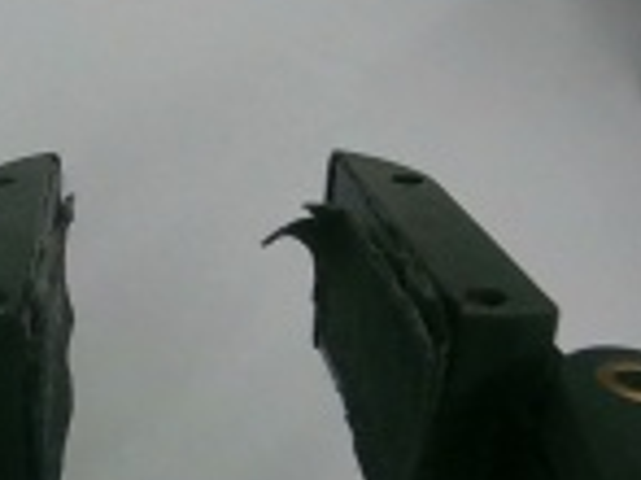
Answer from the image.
Query: how far away is the point at (329, 146) from the camera in this shot
[mm] Answer in a sentence.
Result: In camera coordinates, the point at (329, 146) has a depth of 207 millimetres.
Query: Say the depth of the point at (582, 412). [mm] Answer in a sentence.
Result: As far as I can tell, the point at (582, 412) is 77 millimetres from the camera.
Query: How much distance separates the camera from the point at (564, 416) (mm)? Answer in a sentence.
Result: The camera is separated from the point at (564, 416) by 78 millimetres.
Query: Depth estimate for the point at (141, 202), please. [mm] Answer in a sentence.
Result: In this image, the depth of the point at (141, 202) is roughly 187 millimetres.
Query: The point at (311, 198) to the point at (132, 237), how far (mm)? Answer in a sentence.
Result: The distance separating the point at (311, 198) and the point at (132, 237) is roughly 39 millimetres.
Query: How far is the point at (141, 202) away from the point at (577, 338) (mm)? Answer in a sentence.
Result: The Euclidean distance from the point at (141, 202) to the point at (577, 338) measures 91 millimetres.
Query: So how far is the point at (582, 412) from the point at (329, 146) (mm)? Answer in a sentence.
Result: From the point at (582, 412) to the point at (329, 146) it is 135 millimetres.
Query: How far does the camera sit from the point at (577, 338) (mm)? Answer in a sentence.
Result: The range from the camera to the point at (577, 338) is 202 millimetres.
